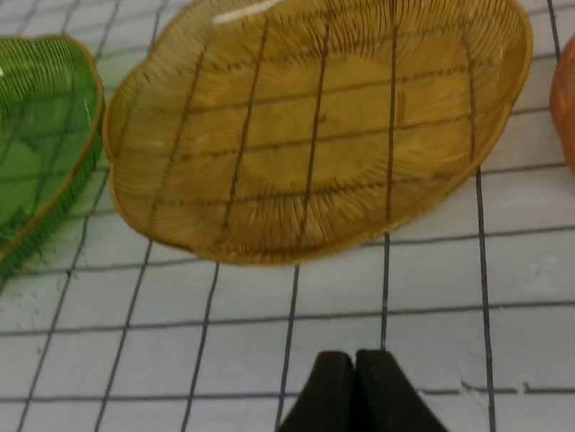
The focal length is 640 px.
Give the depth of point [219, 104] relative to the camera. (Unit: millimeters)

440

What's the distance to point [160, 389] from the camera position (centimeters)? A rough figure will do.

33

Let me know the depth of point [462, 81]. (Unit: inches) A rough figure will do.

15

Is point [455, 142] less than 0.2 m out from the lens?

No.

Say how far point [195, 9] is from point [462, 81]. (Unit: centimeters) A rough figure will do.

19

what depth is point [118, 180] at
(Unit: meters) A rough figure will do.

0.39

